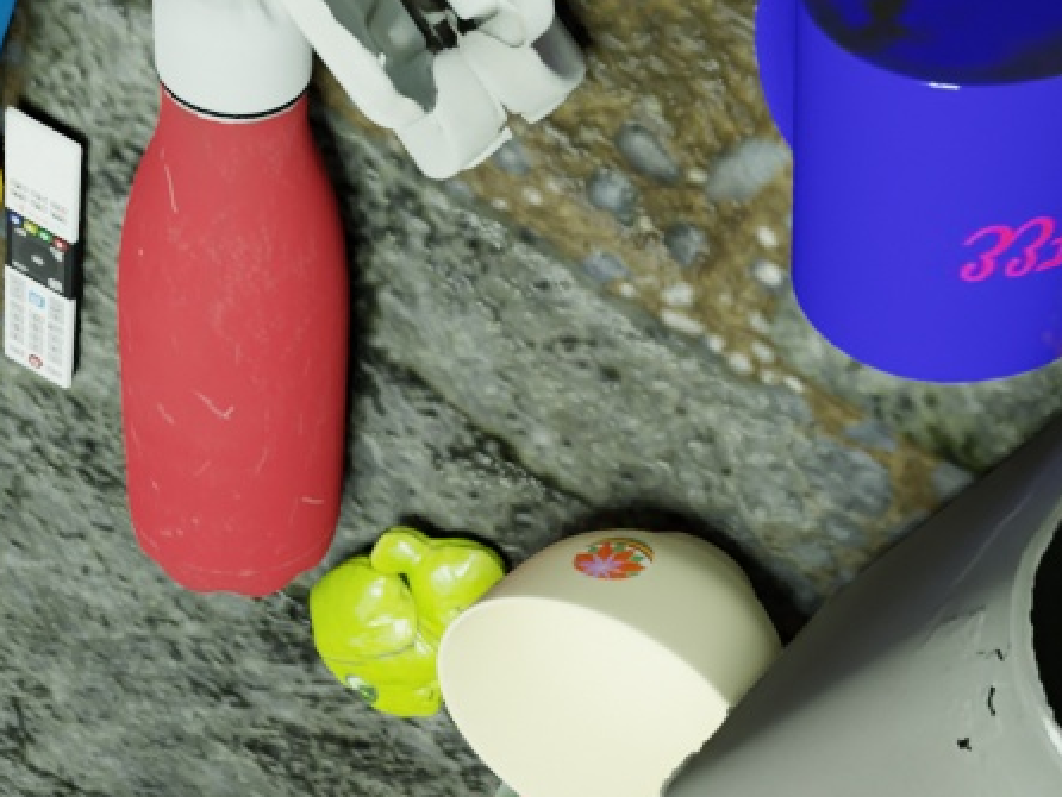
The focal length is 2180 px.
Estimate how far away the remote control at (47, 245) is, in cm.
76.5
